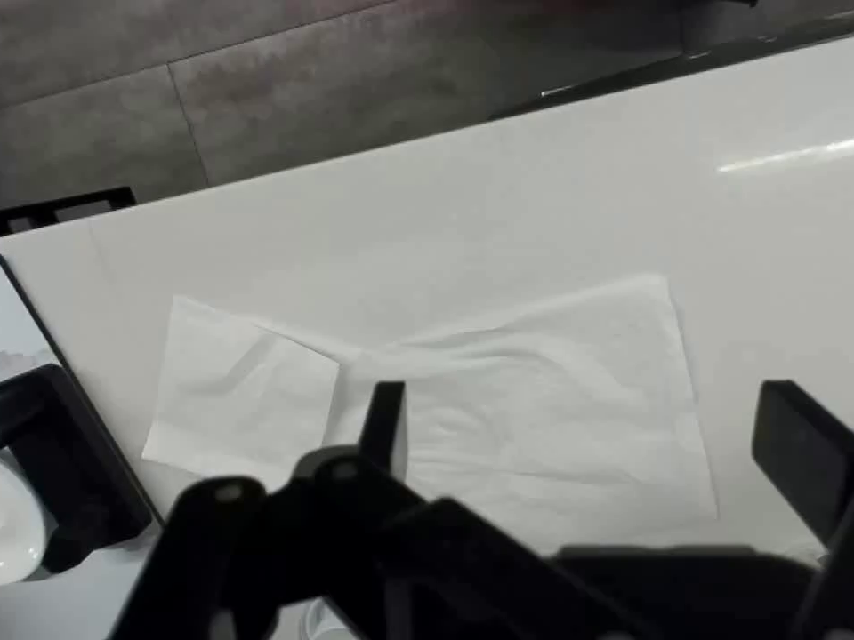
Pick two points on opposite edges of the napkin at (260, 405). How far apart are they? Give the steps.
True size ≈ 12.0 cm
Endpoints: (159, 381), (327, 421)
Apparent size = √((327 - 159)² + (421 - 381)²) = 173 px
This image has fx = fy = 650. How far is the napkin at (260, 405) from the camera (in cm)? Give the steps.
Depth = focal length · true size / apparent size = 650 · 12.0 / 173 = 45.1 cm
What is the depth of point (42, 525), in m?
0.468
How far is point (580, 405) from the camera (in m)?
0.418
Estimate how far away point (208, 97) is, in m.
1.304
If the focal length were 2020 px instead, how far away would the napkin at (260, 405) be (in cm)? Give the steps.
Depth = focal length · true size / apparent size = 2020 · 12.0 / 173 = 140.1 cm
